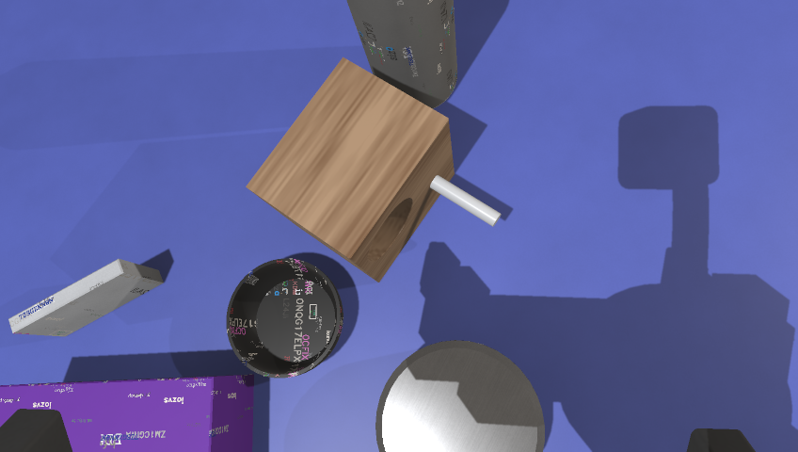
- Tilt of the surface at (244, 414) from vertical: 0 deg
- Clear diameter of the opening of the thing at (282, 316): 63 mm
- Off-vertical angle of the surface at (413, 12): 0 deg
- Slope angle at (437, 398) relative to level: 0 deg
